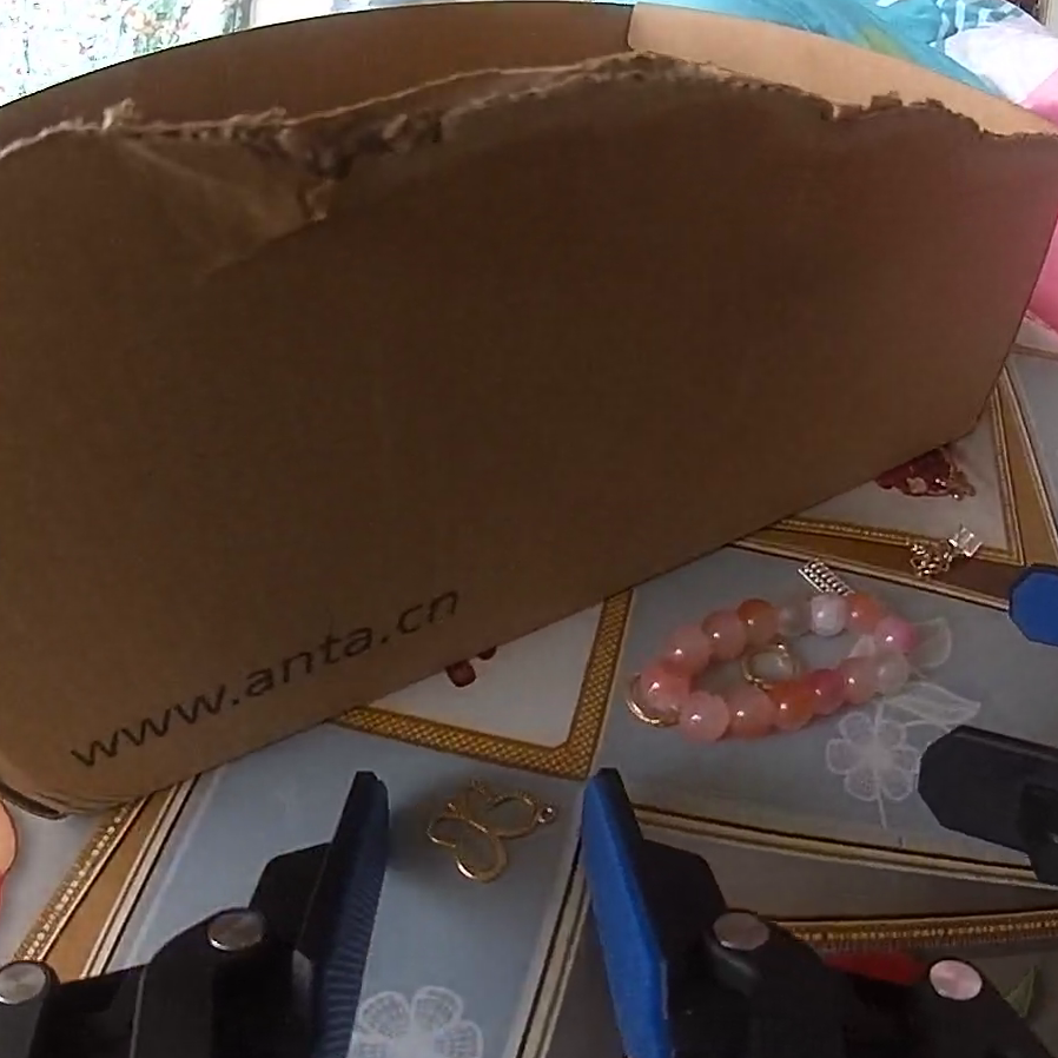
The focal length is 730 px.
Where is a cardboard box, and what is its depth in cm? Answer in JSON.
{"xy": [151, 443], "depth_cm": 7.8}
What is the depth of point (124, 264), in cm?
6.1
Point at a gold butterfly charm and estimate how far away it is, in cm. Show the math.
Pixel: (477, 820)
Opposite edges: (454, 858), (518, 792)
Size in the image = √((518 − 454)² + (858 − 792)²) = 92 px
True size ≈ 1.7 cm
Depth = focal length × true size ÷ size in the image = 730 × 1.7 ÷ 92 = 13.5 cm
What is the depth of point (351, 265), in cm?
7.3
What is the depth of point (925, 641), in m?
0.148
